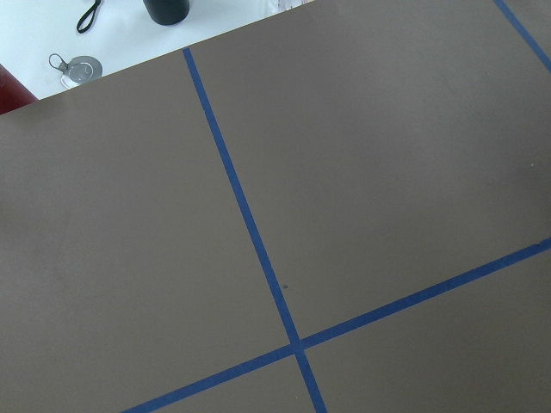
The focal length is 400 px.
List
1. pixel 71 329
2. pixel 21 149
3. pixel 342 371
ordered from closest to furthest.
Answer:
pixel 342 371, pixel 71 329, pixel 21 149

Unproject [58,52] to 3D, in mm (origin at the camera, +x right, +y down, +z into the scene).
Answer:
(-367, -265, 675)

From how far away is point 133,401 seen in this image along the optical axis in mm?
394

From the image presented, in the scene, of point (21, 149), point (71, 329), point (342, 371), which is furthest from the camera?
point (21, 149)

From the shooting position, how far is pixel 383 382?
383 millimetres

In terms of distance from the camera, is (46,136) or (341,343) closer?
(341,343)

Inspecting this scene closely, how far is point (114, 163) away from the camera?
48.2 cm

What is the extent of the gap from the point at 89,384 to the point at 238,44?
1.427ft

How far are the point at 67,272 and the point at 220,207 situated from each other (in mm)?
183

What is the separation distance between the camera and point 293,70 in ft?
1.66

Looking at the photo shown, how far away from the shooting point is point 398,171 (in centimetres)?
45.1

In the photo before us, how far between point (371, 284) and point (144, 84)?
1.227 ft

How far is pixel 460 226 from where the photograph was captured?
1.396 feet

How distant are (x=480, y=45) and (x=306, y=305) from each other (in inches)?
15.22

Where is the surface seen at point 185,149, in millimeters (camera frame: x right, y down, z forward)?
(-108, -71, 481)

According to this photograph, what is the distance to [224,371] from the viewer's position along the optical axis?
0.40m

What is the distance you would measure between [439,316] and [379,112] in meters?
0.24

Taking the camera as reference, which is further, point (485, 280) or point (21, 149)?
point (21, 149)

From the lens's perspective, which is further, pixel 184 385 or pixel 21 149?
pixel 21 149

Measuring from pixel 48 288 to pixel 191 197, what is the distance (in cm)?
18.4

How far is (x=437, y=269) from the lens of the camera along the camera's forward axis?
0.41 metres

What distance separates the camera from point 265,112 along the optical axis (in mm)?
489

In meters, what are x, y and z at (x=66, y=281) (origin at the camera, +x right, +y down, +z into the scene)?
(-0.230, 0.081, 0.439)
